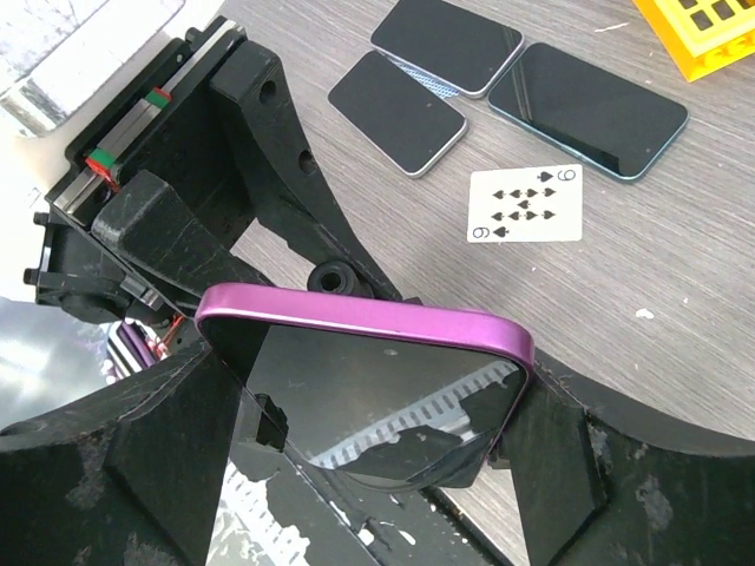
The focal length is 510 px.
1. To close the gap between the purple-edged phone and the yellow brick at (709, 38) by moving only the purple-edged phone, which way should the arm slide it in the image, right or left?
Right
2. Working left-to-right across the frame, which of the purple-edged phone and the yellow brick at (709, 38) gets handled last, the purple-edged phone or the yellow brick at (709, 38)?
The yellow brick
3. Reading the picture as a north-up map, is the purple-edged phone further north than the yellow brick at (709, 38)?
No
